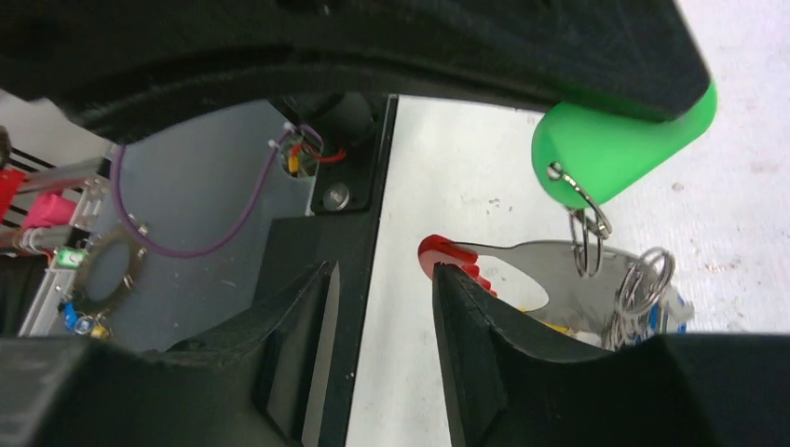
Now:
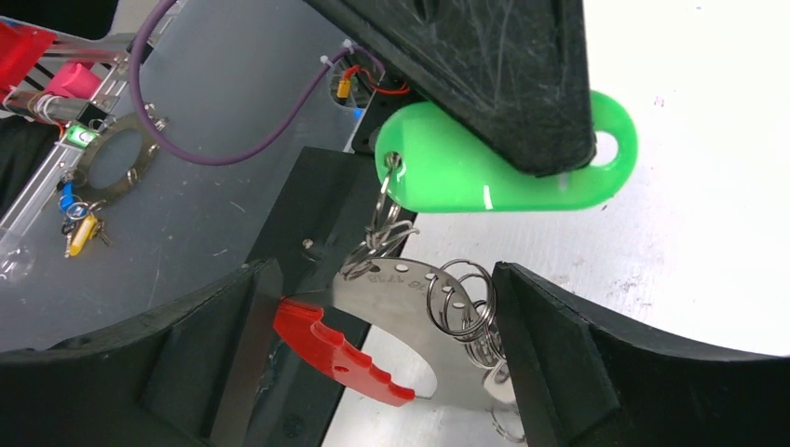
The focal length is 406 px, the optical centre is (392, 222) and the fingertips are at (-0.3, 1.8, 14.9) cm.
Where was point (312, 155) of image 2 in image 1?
[281, 225]
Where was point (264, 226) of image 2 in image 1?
[255, 292]
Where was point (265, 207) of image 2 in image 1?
[252, 277]
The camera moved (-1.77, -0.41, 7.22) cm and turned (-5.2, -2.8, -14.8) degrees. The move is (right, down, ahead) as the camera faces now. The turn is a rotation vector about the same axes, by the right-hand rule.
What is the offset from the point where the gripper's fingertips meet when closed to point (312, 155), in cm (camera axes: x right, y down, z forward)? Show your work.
In image 1: (281, 225)
Lens distortion: small
Without the rotation = (281, 225) rotated by (5.2, 2.8, 14.8) degrees = (309, 163)
Shift in y = 163 - 155 = 8 px, too small to triangulate
Depth by eye ~ 37.2 cm
Right of the camera = (x - centre x) * depth / focal length = (312 - 392) * 37.2 / 406 = -7.3 cm
Down from the camera = (y - centre y) * depth / focal length = (155 - 222) * 37.2 / 406 = -6.1 cm
Offset = (right, down, depth) - fingertips = (-7.3, -6.1, 37.2) - (-0.3, 1.8, 14.9) = (-7.0, -7.9, 22.3) cm
Between the fingers? no
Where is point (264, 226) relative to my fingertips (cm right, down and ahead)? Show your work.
In image 1: (255, 292)
Lens distortion: small
Without the rotation = (255, 292) rotated by (5.2, 2.8, 14.8) degrees = (269, 220)
Shift in y = 220 - 226 = -6 px, too small to triangulate
Depth by eye ~ 35.7 cm
Right of the camera = (x - centre x) * depth / focal length = (264 - 392) * 35.7 / 406 = -11.3 cm
Down from the camera = (y - centre y) * depth / focal length = (226 - 222) * 35.7 / 406 = 0.4 cm
Offset = (right, down, depth) - fingertips = (-11.3, 0.4, 35.7) - (-0.3, 1.8, 14.9) = (-11.0, -1.4, 20.8) cm
Between the fingers? no
